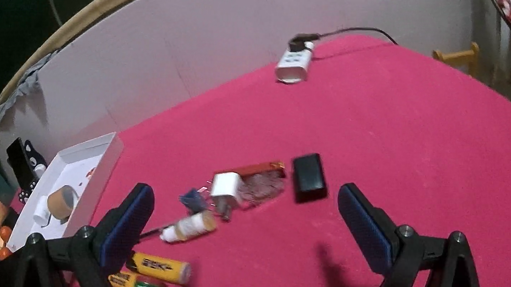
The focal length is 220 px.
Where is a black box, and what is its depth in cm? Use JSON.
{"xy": [308, 177], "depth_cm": 19.1}
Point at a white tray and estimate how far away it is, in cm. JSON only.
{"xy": [105, 164], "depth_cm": 32.6}
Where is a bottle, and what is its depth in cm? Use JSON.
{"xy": [189, 226], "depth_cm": 18.9}
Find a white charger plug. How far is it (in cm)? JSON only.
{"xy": [224, 185], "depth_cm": 21.0}
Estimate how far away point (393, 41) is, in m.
0.357
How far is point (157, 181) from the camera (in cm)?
28.7
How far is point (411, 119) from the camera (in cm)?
21.0
